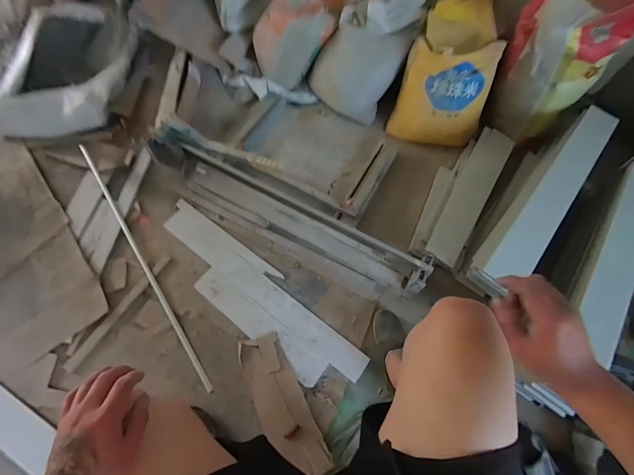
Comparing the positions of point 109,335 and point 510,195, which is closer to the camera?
point 109,335

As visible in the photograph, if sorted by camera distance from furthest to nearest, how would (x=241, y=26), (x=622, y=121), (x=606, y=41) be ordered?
1. (x=241, y=26)
2. (x=622, y=121)
3. (x=606, y=41)

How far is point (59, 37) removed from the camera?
1.20 metres

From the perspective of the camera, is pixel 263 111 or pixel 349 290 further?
pixel 263 111

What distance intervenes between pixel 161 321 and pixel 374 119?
1.09 meters

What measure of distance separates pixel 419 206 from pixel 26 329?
1.33 meters

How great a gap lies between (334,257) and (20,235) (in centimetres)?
100.0

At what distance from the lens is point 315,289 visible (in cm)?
100.6

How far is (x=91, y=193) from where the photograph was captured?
1069 mm

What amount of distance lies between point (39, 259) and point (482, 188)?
1472 mm

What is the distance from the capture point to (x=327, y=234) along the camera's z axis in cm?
104.3

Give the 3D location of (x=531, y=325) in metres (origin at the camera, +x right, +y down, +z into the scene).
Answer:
(0.245, 0.100, 0.357)

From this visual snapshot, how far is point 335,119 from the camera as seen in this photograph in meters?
1.31

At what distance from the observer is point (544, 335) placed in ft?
1.14

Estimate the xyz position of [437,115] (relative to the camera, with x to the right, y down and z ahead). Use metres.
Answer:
(0.430, -0.434, 1.114)

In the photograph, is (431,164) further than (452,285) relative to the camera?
Yes

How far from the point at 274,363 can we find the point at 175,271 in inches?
16.89

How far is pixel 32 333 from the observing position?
91.4cm

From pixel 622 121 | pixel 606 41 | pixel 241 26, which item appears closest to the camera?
pixel 606 41

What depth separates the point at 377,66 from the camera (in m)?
1.16

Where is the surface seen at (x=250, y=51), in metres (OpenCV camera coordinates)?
(-0.282, -0.789, 1.326)

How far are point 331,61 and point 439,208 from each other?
701 mm

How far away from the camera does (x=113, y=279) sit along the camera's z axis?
3.195ft
